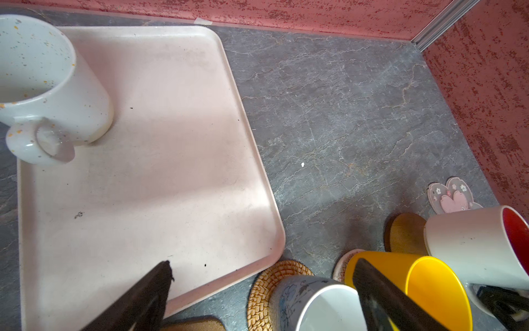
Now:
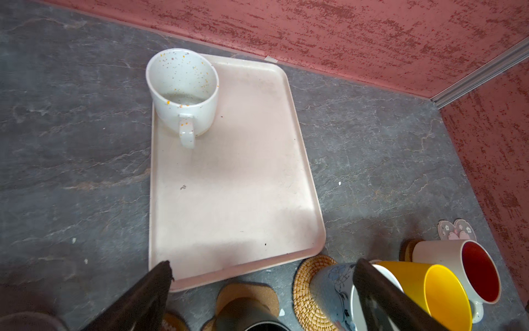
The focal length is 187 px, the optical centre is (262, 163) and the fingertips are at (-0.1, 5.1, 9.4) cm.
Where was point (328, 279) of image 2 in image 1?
[285, 298]
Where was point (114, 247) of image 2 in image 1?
out of view
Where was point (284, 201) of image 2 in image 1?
[228, 202]
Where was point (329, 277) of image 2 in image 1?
[287, 295]
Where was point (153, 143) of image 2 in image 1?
[21, 165]
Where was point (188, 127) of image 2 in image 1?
[24, 136]
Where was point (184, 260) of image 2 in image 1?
[87, 312]
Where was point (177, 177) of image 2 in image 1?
[68, 203]
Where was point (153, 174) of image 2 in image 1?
[25, 209]
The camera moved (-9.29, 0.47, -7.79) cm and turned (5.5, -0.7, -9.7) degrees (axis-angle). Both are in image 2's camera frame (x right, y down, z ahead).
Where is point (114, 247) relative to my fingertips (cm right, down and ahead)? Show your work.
Same point in image 1: out of view, so can't triangulate
Estimated depth ≈ 24.1 cm
Right of the camera ≈ -19.2 cm
Down from the camera ≈ 10.1 cm
Offset = (right, down, depth) - fingertips = (-19.2, 10.1, 24.1) - (-0.1, 5.1, 9.4) = (-19.1, 5.0, 14.7) cm
Between the fingers? no
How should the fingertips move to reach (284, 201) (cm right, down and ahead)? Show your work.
Same point in image 1: (228, 202)
Lens distortion: small
Without the rotation = (228, 202) rotated by (-5.5, 0.7, 9.7) degrees = (222, 215)
Shift in x = 222 - 284 = -62 px
Pixels from centre = 222 - 262 = -40 px
Depth = (focal length · move right - pixels from centre · move ahead) / shift = (187 · (-9.29) - (-40) · (-7.79)) / (-62) = (-1737.23 - 311.6) / (-62) = -2048.83 / (-62) = 33.0 cm
Right of the camera ≈ 3.9 cm
Down from the camera ≈ 6.2 cm
Offset = (right, down, depth) - fingertips = (3.9, 6.2, 33.0) - (-0.1, 5.1, 9.4) = (4.0, 1.1, 23.6) cm
Between the fingers? no
